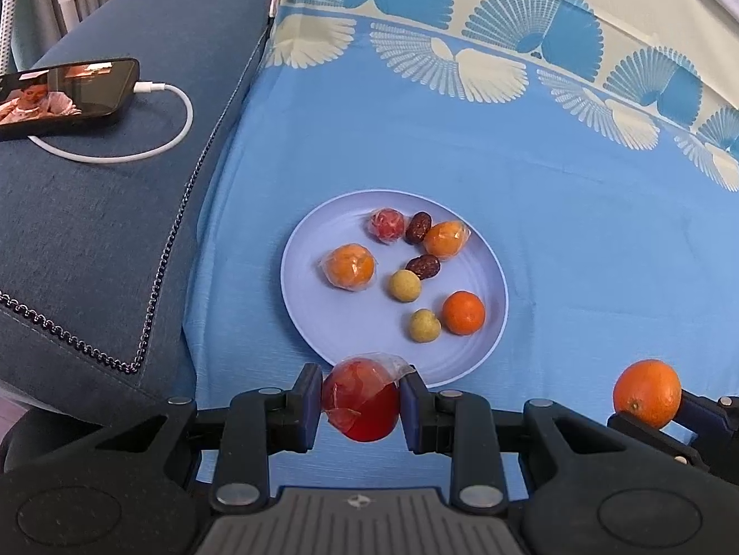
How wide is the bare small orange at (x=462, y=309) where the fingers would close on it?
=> 3.5 cm
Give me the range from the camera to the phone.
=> 20.7 cm
